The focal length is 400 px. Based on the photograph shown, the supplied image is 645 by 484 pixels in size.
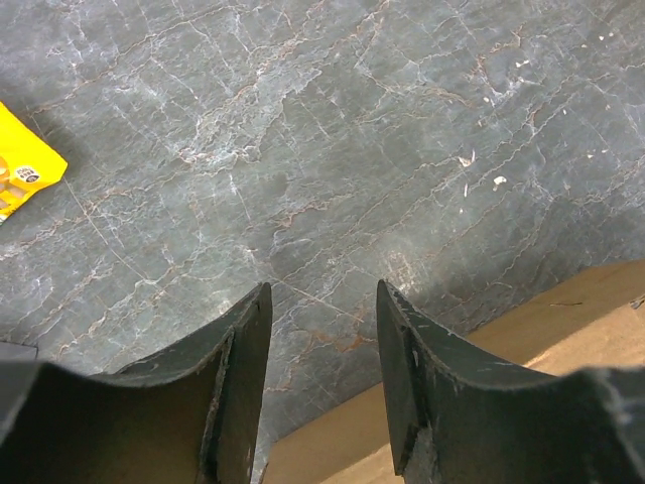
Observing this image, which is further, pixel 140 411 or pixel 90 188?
pixel 90 188

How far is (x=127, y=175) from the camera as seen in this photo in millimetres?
225

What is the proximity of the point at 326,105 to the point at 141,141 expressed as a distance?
10.9 cm

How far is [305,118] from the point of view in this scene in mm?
235

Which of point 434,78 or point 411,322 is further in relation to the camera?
point 434,78

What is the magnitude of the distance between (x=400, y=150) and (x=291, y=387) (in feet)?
0.514

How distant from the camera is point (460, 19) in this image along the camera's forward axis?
245 mm

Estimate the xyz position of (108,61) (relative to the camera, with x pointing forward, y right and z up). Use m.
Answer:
(0.224, -0.127, 0.104)

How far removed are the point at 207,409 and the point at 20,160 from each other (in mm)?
200

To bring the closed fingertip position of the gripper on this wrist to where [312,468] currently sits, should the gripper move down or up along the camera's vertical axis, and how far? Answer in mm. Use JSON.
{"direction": "down", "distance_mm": 75}

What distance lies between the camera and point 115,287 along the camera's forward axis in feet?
0.737

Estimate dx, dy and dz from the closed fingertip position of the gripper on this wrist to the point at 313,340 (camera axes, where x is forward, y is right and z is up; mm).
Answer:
(86, -6, -39)

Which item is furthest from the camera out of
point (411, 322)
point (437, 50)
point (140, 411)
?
point (437, 50)

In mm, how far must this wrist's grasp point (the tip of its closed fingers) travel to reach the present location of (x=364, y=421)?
77

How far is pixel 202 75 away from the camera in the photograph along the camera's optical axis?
23.0 cm

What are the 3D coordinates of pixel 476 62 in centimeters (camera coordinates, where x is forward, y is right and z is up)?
(24.6, 9.2, 11.3)

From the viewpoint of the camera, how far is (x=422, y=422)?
0.079 m

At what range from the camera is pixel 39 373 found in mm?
34

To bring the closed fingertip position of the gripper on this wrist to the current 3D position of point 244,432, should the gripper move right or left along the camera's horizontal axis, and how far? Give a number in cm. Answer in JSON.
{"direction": "left", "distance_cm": 1.9}

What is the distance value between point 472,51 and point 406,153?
0.078m

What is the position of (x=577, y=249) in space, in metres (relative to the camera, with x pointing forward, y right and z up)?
(0.252, 0.160, -0.004)

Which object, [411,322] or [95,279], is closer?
[411,322]

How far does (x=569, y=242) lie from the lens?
252 millimetres

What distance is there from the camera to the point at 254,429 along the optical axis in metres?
0.113

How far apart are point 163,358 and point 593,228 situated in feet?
0.886

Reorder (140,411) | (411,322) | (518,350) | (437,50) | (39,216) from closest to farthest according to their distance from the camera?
(140,411) < (411,322) < (518,350) < (39,216) < (437,50)

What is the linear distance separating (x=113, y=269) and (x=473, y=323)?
0.217 metres
